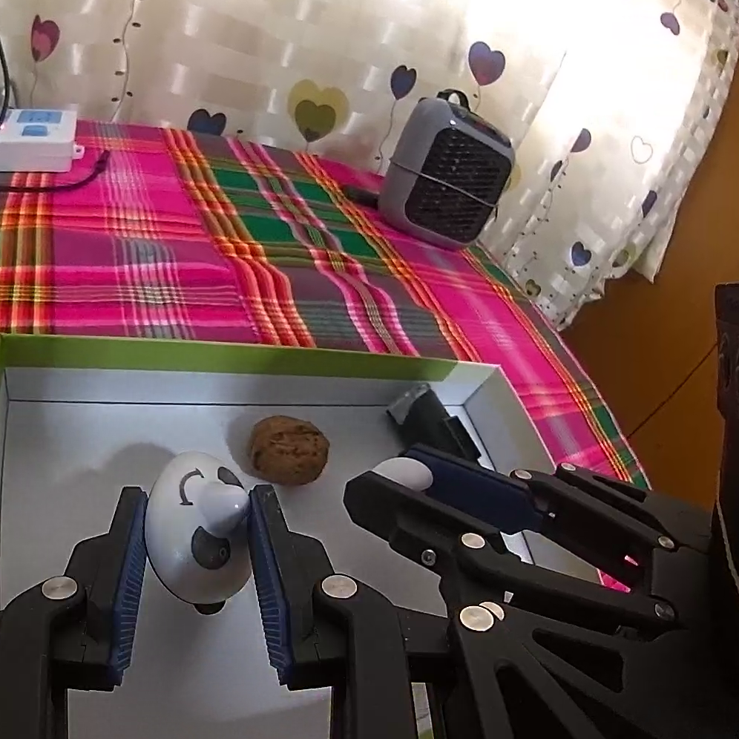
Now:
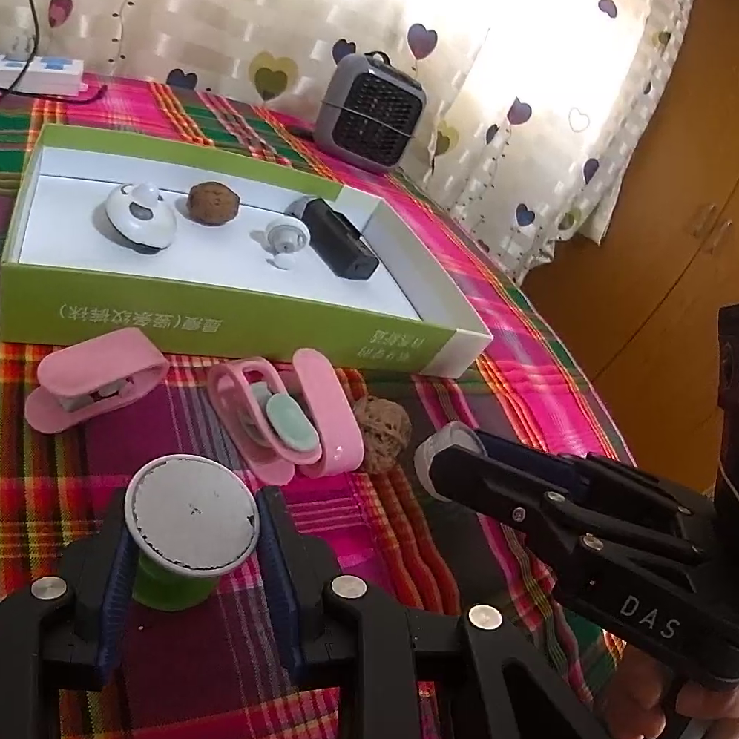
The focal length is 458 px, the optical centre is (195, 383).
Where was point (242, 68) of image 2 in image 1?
[280, 101]
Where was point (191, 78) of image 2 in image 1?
[219, 119]
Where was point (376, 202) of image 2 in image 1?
[489, 372]
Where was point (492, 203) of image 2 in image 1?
[546, 239]
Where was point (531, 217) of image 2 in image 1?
[587, 257]
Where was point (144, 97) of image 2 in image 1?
[161, 162]
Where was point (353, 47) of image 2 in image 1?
[414, 75]
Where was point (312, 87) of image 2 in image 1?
[365, 126]
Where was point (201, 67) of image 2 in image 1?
[230, 106]
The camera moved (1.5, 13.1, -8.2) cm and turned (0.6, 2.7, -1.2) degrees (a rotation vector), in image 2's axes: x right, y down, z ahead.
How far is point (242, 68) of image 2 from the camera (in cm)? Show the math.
Match in image 1: (280, 101)
Lens distortion: too large to triangulate
Depth by eye ≈ 52.0 cm
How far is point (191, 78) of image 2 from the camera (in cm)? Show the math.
Match in image 1: (219, 119)
Lens distortion: too large to triangulate
Depth by eye ≈ 49.8 cm
